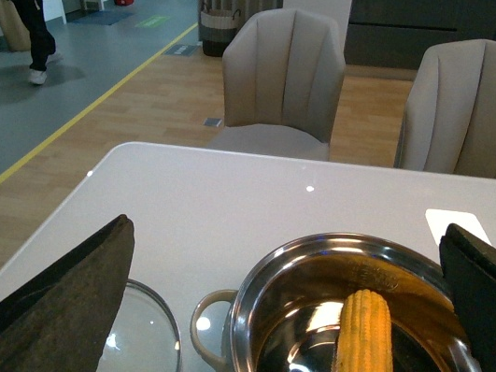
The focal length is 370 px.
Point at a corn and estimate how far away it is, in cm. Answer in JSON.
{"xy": [365, 321], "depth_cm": 33.4}
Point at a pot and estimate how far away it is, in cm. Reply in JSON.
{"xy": [282, 321], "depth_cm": 38.3}
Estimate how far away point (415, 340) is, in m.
0.38
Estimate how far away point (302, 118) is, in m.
1.52
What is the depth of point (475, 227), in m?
0.65
